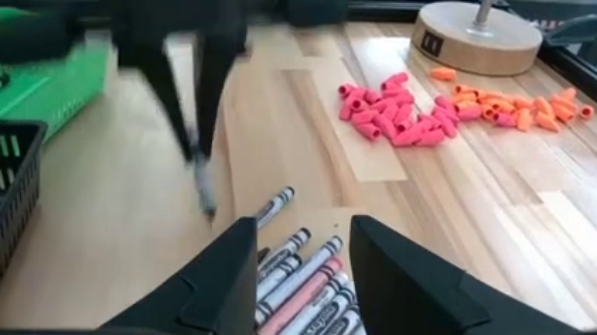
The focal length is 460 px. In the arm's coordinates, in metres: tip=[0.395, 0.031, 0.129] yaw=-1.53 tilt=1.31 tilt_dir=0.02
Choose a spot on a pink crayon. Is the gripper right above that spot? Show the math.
Pink crayon: pixel (270, 328)
Where the gripper would land: below the image
Gap right in the image ≈ 0.002 m
Gap up in the image ≈ 0.061 m
Image right, in the arm's axes = (cos(yaw), sin(yaw)) = (cos(-1.53), sin(-1.53)) = (0.041, -0.999)
Image up, in the arm's axes = (-sin(yaw), cos(yaw)) = (0.999, 0.041)
Move = gap right × image right + gap up × image up = 0.002 × (0.041, -0.999) + 0.061 × (0.999, 0.041) = (0.061, 0.001) m
New position = tip + move = (0.395, 0.031) + (0.061, 0.001) = (0.456, 0.032) m
Distance to move = √(0.061² + 0.001²) = 0.061 m
Lined up (within 0.02 m)? 0.061 ≥ 0.02, so no
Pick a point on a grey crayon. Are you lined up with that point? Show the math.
Grey crayon: pixel (279, 201)
Where the gripper would land: below the image
Gap right in the image ≈ 0.009 m
Gap up in the image ≈ 0.159 m
Image right, in the arm's axes = (cos(yaw), sin(yaw)) = (cos(-1.53), sin(-1.53)) = (0.041, -0.999)
Image up, in the arm's axes = (-sin(yaw), cos(yaw)) = (0.999, 0.041)
Move = gap right × image right + gap up × image up = 0.009 × (0.041, -0.999) + 0.159 × (0.999, 0.041) = (0.159, -0.002) m
New position = tip + move = (0.395, 0.031) + (0.159, -0.002) = (0.554, 0.029) m
Distance to move = √(0.159² + (-0.002)²) = 0.159 m
Lined up (within 0.02 m)? 0.159 ≥ 0.02, so no
